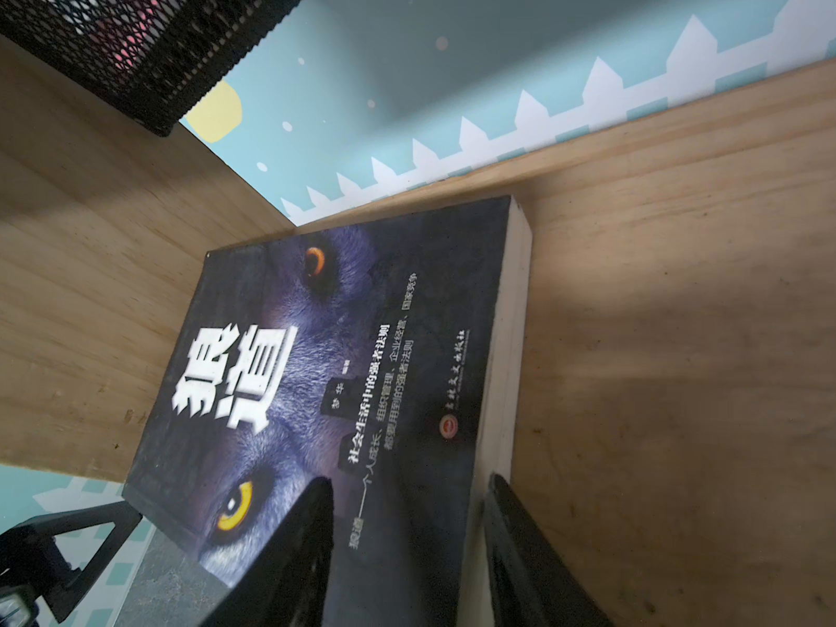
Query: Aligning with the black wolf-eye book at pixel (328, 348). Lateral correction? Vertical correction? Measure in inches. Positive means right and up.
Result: -1.2, 0.2
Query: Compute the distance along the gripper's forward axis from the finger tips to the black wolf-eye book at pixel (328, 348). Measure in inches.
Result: 2.4
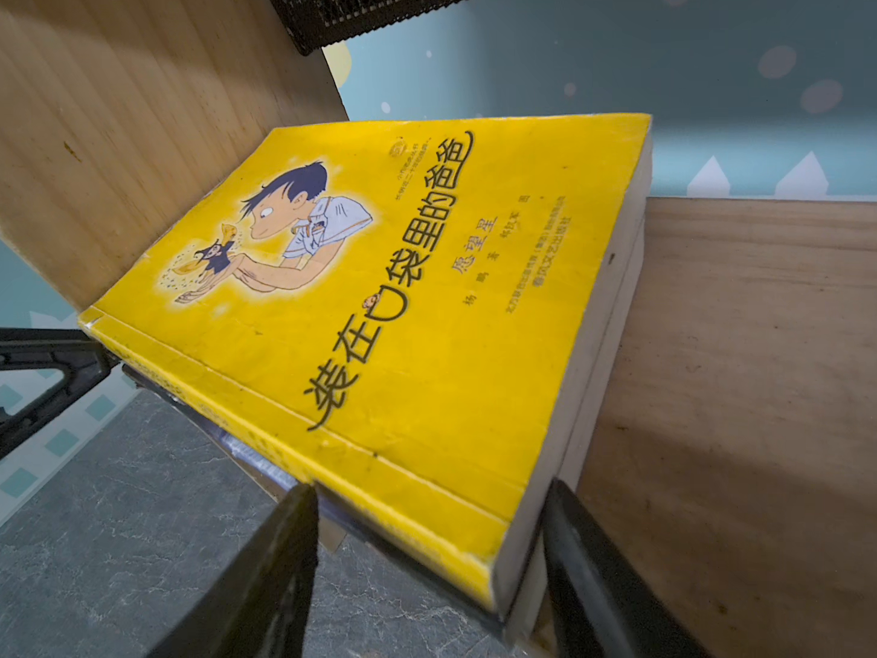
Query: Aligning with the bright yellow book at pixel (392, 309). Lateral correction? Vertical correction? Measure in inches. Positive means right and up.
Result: -0.3, 1.1
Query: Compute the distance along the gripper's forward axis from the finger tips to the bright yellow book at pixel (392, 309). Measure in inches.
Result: 1.6
